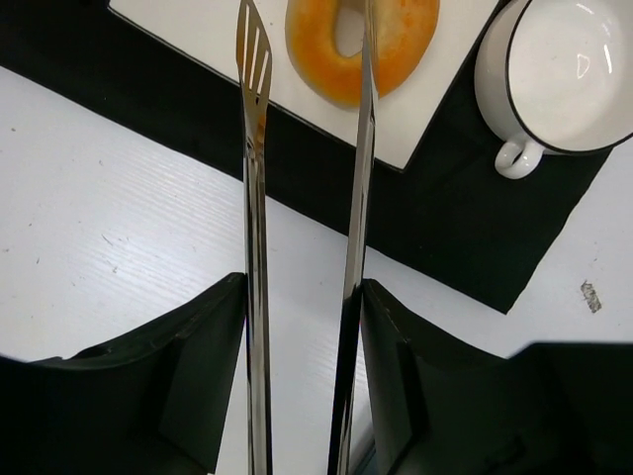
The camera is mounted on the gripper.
Any plate in view?
yes
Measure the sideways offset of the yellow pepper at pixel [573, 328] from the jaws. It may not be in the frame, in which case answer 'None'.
None
